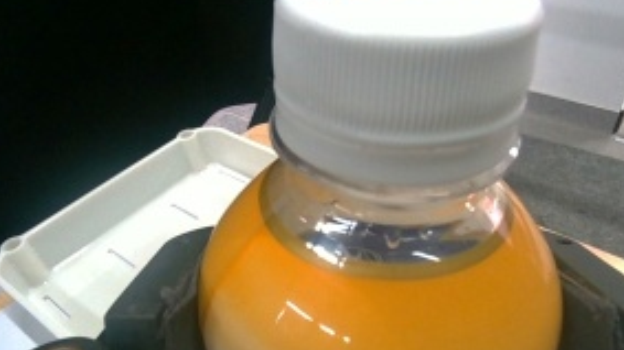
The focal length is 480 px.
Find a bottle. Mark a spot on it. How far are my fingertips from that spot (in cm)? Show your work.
Where the fingertips would meet: at (363, 269), depth ≈ 11.2 cm
Bottle: at (380, 285), depth ≈ 6.7 cm
Forward = object depth − fingertip depth = 6.7 − 11.2 = -4.5 cm
Right of the fingertips ≈ -0.1 cm
Down from the fingertips ≈ -0.1 cm
Straight-line distance = √(forward² + right² + down²) = √((-4.5)² + (-0.1)² + (-0.1)²) = 4.5 cm
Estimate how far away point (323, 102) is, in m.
0.058
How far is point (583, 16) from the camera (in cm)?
133.7
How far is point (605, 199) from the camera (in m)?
1.279
